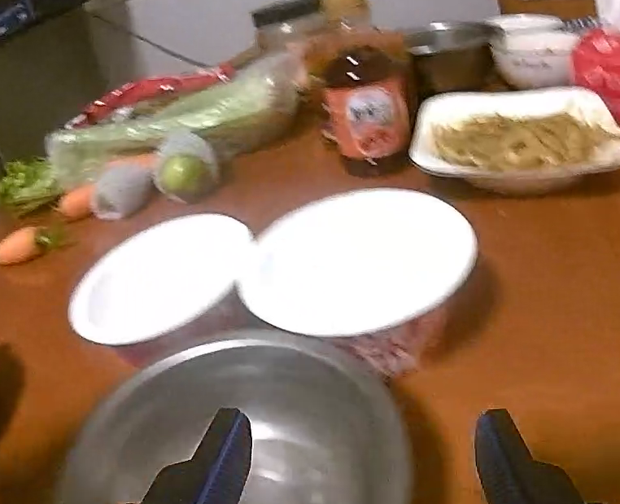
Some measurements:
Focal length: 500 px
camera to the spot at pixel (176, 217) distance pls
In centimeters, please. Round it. Approximately 45cm.
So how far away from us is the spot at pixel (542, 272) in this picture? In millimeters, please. It's 265mm away.
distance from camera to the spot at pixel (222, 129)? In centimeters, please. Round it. Around 49cm.
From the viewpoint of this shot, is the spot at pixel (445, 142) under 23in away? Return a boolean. True
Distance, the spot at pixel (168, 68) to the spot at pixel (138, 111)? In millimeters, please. About 988mm.
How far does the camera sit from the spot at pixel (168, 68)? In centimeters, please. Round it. 144cm or so.
